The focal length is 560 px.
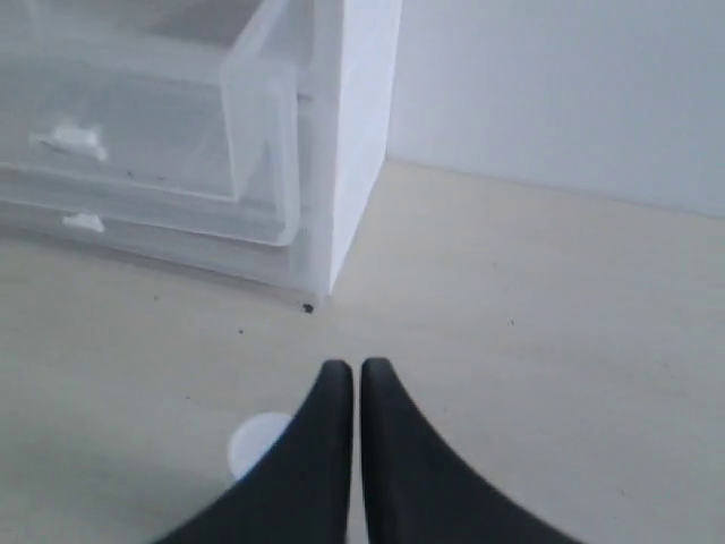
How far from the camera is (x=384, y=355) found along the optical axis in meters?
0.372

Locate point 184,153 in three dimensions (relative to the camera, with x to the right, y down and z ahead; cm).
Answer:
(-11.4, -6.1, 36.0)

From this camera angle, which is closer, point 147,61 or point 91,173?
point 147,61

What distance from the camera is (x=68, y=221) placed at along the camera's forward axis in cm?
40.8

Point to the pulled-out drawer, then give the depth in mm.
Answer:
[170, 125], 352 mm

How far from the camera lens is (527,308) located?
0.423 meters

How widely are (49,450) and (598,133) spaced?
19.85 inches

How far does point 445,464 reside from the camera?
0.254 feet

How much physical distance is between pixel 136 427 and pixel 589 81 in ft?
1.504

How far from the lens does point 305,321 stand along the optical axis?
0.393 metres

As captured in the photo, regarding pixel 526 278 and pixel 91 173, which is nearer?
pixel 91 173

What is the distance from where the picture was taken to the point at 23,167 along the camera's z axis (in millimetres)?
393

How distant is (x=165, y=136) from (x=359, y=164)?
143 mm

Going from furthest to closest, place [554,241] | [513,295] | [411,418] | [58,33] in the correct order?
[554,241]
[513,295]
[58,33]
[411,418]

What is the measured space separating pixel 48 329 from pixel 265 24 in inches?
9.45

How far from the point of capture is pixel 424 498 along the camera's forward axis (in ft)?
0.224

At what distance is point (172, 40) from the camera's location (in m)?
0.326

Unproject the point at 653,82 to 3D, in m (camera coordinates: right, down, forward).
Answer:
(0.257, -0.146, 0.495)
